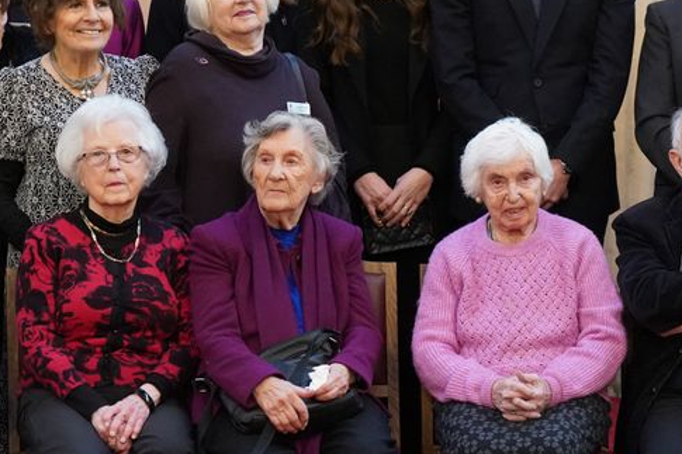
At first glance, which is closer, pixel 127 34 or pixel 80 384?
pixel 80 384

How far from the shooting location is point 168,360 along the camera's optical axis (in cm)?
455

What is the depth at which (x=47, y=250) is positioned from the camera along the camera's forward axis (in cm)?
452

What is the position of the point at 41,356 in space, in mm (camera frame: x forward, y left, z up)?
(4485, 666, -288)

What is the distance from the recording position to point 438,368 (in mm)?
4543

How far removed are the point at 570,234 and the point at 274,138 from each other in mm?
721

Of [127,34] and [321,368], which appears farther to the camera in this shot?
[127,34]

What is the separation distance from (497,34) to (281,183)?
3.04 feet

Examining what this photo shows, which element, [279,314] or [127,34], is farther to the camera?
[127,34]

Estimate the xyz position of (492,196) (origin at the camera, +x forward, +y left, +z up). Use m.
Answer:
(4.60, -0.35, 0.07)

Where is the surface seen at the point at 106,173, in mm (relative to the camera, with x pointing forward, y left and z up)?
(4524, 527, 120)

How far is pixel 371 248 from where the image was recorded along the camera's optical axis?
5226 millimetres

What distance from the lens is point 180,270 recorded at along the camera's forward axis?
4591mm

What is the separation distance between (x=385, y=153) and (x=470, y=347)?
81 cm

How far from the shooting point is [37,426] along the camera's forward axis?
4405mm

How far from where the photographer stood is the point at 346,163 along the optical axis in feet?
17.1

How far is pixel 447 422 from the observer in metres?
4.49

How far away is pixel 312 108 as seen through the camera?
494 centimetres

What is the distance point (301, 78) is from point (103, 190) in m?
0.69

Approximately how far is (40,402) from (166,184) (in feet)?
2.18

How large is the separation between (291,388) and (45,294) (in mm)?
600
